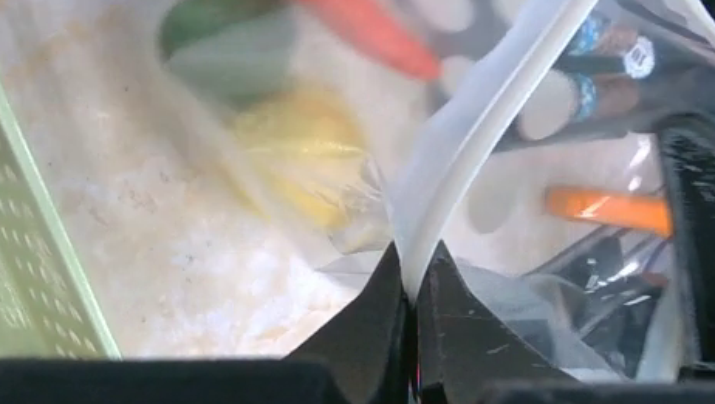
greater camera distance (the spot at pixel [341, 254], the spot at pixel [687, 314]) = The spot at pixel [341, 254]
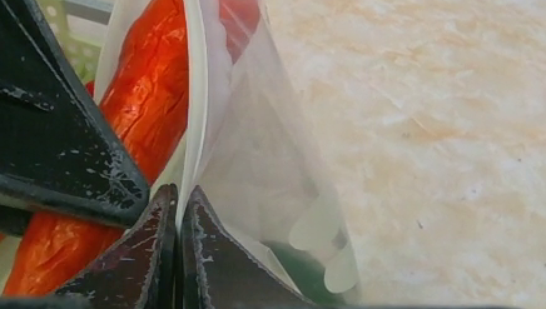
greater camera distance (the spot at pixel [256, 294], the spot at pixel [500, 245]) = The spot at pixel [500, 245]
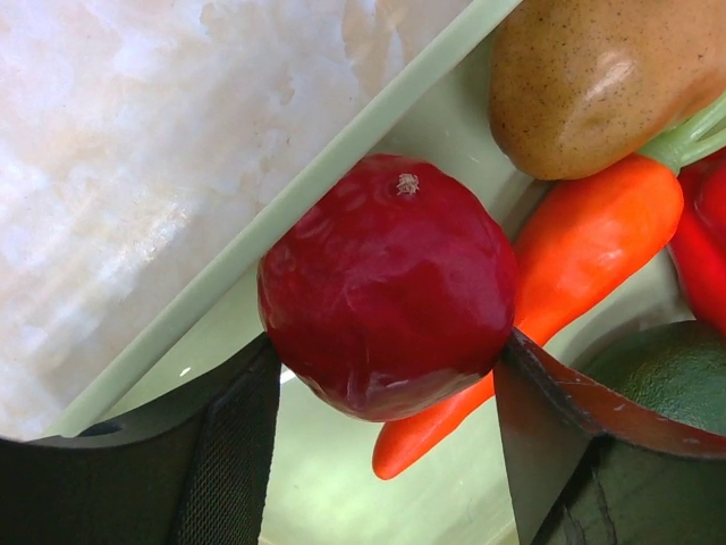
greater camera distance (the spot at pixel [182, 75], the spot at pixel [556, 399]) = The spot at pixel [182, 75]
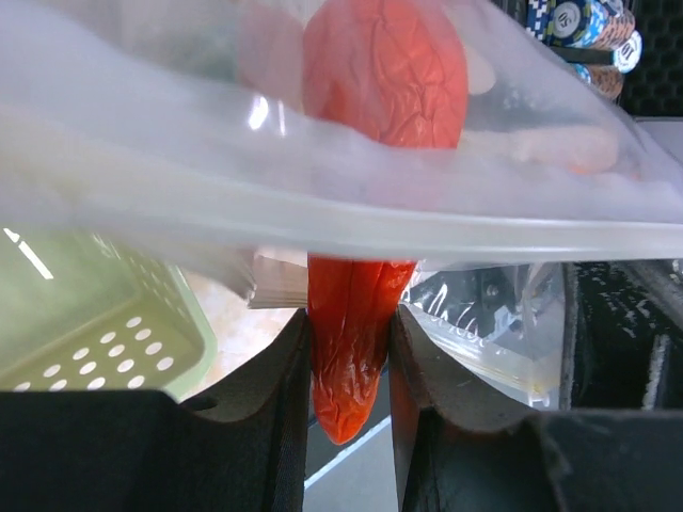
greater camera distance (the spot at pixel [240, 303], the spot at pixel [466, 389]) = The spot at pixel [240, 303]
